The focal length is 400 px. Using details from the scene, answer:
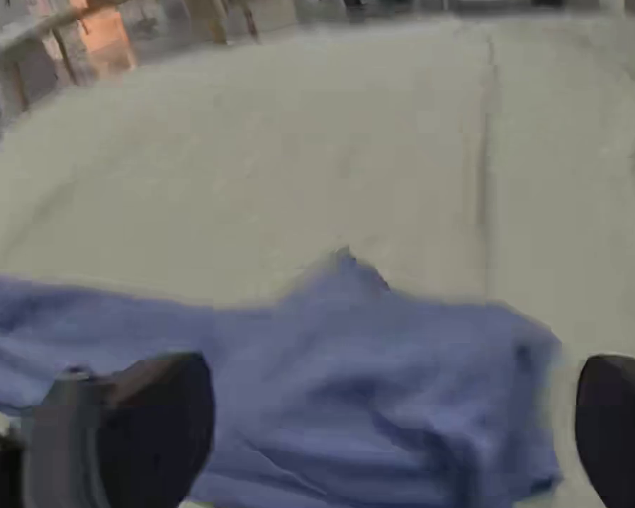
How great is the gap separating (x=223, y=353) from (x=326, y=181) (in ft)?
0.722

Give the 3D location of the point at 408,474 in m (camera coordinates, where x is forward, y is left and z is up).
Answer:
(0.189, -0.042, -0.117)

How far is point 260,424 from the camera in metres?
0.225

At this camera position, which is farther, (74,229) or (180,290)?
(74,229)

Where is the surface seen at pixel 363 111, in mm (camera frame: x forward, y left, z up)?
(534, -62, 198)

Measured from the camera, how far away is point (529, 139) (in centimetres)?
39.1

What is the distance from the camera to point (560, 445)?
185 mm

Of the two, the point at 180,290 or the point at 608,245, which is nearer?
the point at 608,245

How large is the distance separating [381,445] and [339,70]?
0.661 m

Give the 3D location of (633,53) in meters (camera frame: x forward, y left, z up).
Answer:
(0.504, -0.567, 0.349)

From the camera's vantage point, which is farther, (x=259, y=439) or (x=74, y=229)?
(x=74, y=229)

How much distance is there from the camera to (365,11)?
10.567 ft

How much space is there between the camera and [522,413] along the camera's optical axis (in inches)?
7.66

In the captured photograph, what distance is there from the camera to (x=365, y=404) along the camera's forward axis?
0.219 meters

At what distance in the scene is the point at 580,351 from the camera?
21.7 centimetres

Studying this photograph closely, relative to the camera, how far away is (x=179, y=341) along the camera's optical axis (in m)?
0.298

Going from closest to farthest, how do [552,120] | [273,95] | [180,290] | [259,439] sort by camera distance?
[259,439] → [180,290] → [552,120] → [273,95]

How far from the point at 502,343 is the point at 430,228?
142mm

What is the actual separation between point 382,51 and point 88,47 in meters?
7.387

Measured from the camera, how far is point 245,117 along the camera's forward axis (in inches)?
23.83

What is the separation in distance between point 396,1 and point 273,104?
3311 millimetres

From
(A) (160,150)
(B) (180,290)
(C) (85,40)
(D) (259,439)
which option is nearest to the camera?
(D) (259,439)

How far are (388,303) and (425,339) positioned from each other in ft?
0.141
